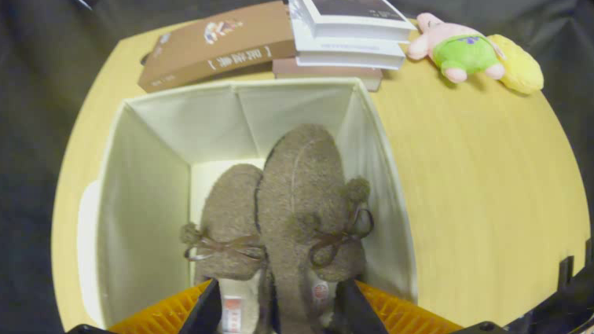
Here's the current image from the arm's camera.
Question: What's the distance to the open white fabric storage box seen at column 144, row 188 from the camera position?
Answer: approximately 20.9 centimetres

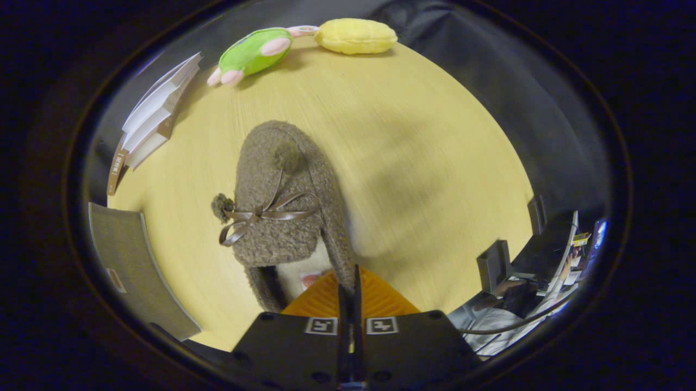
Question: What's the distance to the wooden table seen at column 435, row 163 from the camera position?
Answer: approximately 19.9 centimetres

